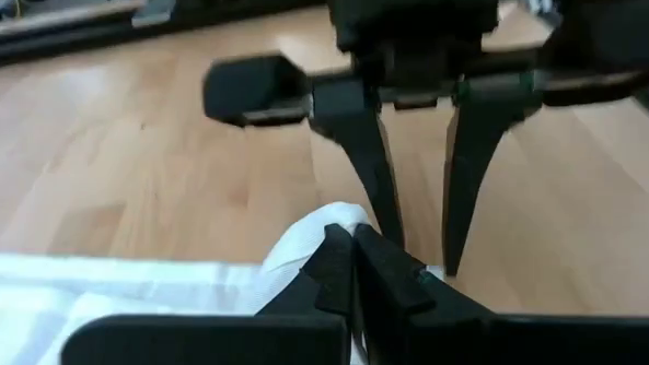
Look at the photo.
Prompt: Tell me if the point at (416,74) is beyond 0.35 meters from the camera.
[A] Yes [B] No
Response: [B] No

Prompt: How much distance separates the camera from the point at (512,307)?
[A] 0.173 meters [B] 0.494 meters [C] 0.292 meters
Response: [A] 0.173 meters

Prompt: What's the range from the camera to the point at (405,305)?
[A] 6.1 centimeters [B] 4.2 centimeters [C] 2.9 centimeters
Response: [A] 6.1 centimeters

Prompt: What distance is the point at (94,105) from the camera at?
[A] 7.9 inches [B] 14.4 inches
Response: [B] 14.4 inches

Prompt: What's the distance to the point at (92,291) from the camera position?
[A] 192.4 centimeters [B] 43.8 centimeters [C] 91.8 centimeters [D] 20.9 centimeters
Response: [D] 20.9 centimeters

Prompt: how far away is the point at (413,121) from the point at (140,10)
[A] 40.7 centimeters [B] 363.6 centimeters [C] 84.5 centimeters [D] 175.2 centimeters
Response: [A] 40.7 centimeters

